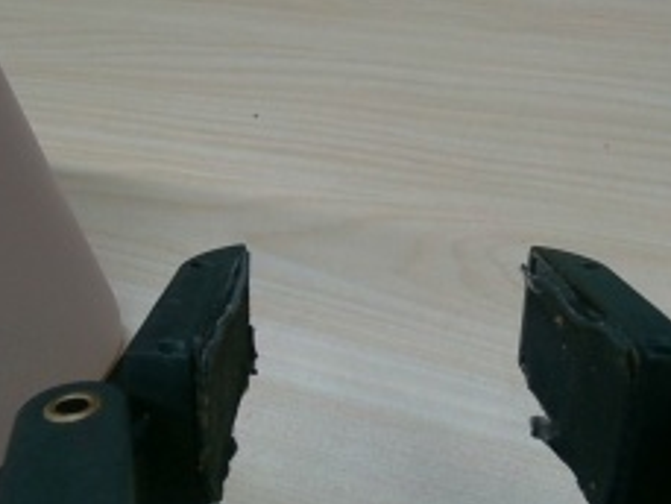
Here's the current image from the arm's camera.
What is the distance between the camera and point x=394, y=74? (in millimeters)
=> 303 millimeters
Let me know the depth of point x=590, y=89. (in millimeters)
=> 283 millimeters
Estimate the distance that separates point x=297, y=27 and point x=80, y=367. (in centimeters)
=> 22.8 centimeters
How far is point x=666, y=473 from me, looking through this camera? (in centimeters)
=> 7.2 centimeters
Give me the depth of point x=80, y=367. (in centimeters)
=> 18.2 centimeters
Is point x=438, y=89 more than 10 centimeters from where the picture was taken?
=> yes
